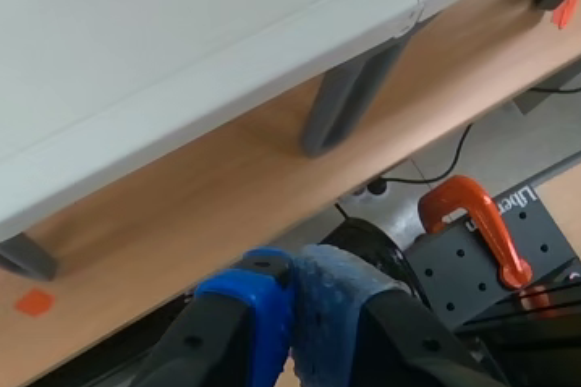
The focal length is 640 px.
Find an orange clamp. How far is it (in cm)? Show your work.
Pixel: (473, 201)
Edges: (430, 191), (529, 261)
Apparent size = √((529 - 430)² + (261 - 191)²) = 121 px
Physical size ≈ 10.0 cm
Depth = focal length × physical size / apparent size = 640 × 10.0 / 121 = 52.9 cm
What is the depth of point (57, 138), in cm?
27.6
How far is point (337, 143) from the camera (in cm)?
51.0
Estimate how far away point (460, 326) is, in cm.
47.3
